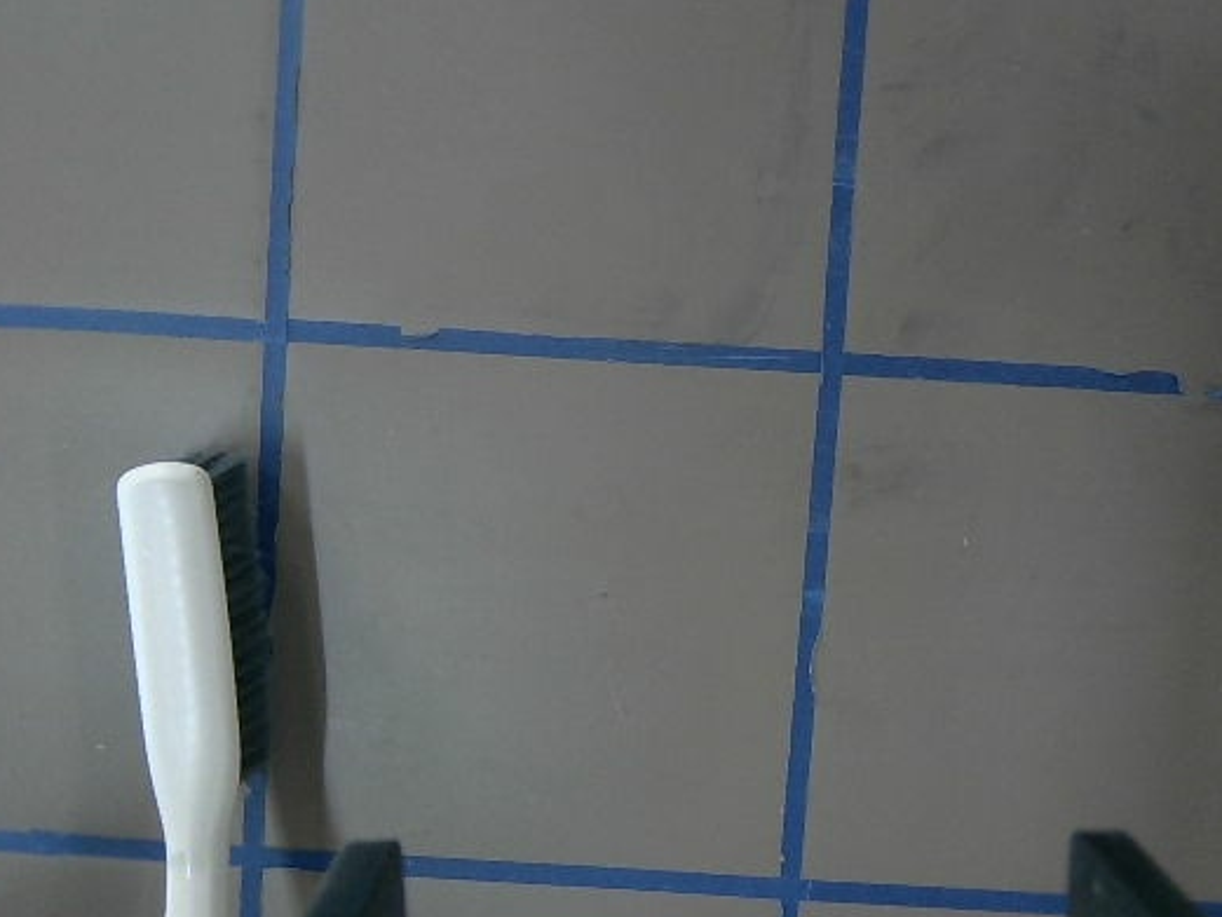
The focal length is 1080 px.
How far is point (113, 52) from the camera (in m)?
0.465
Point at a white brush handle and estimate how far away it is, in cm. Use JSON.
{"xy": [167, 514], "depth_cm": 42.9}
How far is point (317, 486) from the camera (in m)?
0.480
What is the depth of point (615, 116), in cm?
46.7
